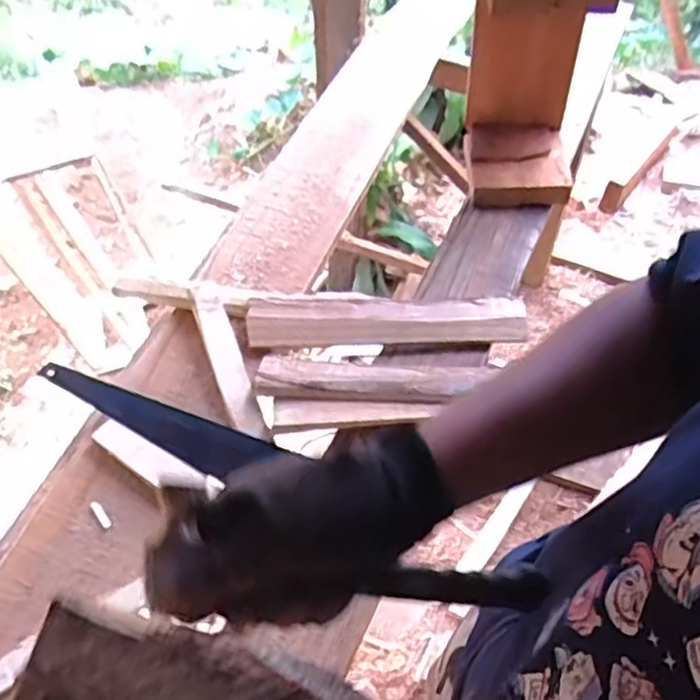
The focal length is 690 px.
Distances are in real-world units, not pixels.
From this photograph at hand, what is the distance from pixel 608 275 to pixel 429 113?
2.418ft

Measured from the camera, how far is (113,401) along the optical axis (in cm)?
98.2

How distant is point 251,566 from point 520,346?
764 mm

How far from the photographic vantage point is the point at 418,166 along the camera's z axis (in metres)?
2.333

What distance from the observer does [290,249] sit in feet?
3.971

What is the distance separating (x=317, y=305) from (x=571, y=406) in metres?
0.695

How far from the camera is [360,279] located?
218.4cm

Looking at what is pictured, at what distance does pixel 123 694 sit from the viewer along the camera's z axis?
0.847 ft

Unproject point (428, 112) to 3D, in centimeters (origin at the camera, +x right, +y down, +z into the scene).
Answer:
(24.9, -72.1, 216.1)

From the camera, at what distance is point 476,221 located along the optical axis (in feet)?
4.003

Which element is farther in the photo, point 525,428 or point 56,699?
point 525,428

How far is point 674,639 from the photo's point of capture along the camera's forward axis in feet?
0.829

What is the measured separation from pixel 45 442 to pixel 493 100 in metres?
1.991

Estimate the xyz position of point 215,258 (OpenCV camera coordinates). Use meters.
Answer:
(-0.213, -0.146, 1.181)

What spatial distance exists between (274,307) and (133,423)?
264 millimetres

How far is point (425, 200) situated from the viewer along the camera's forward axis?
237.4 cm

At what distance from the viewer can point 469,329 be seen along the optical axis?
105.2 cm

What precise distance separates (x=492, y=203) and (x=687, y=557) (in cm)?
105.8

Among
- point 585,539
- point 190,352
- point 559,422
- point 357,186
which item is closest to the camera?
point 585,539

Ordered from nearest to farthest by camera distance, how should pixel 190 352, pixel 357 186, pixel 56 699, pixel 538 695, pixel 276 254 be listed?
pixel 56 699
pixel 538 695
pixel 190 352
pixel 276 254
pixel 357 186

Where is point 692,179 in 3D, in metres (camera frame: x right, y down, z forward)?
(1.116, -0.554, 2.180)

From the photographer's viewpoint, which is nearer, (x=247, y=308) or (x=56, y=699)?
(x=56, y=699)

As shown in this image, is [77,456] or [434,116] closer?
[77,456]
